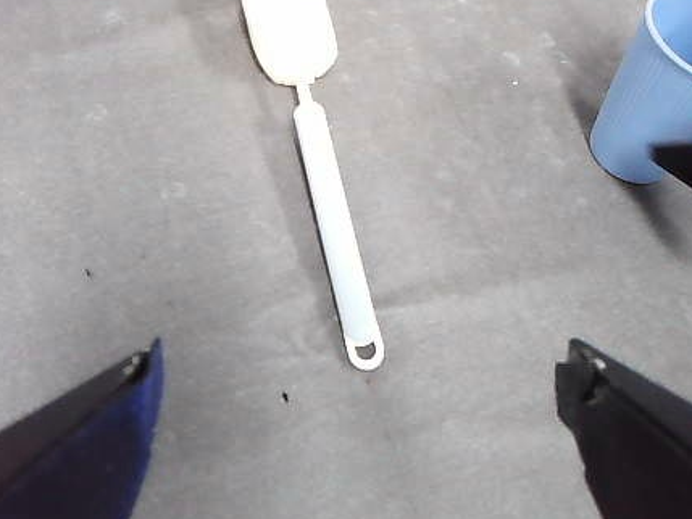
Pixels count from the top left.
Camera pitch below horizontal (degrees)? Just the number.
59
